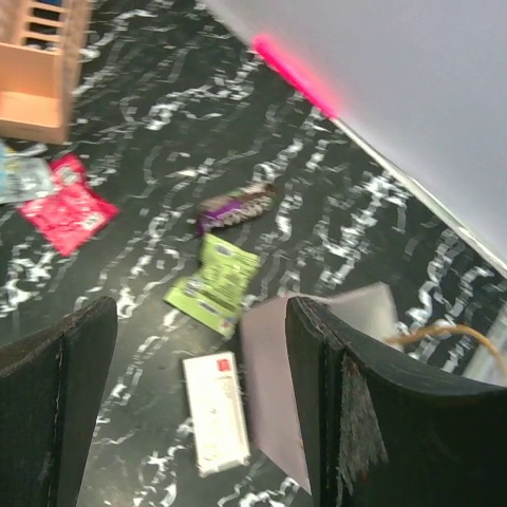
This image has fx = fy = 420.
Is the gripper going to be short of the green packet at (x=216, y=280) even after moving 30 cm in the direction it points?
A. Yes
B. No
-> B.
